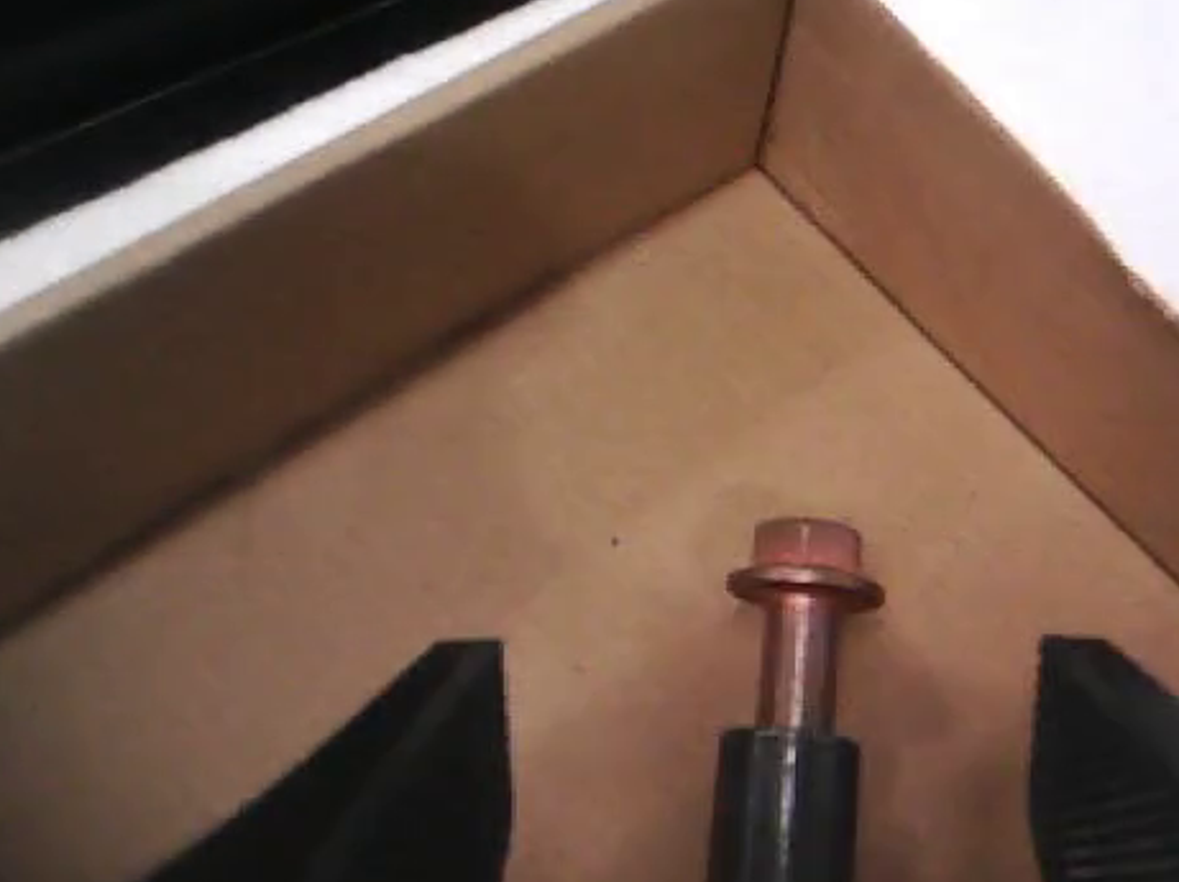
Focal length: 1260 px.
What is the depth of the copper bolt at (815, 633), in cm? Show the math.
True span ~ 2.5 cm
Edges: (790, 521), (833, 713)
Apparent span = sqrt((833 - 790)**2 + (713 - 521)**2) = 197 px
Distance from the camera = focal length * true span / apparent span = 1260 * 2.5 / 197 = 16.0 cm
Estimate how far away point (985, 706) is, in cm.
17.2
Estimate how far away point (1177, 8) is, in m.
0.23
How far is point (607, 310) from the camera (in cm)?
18.8
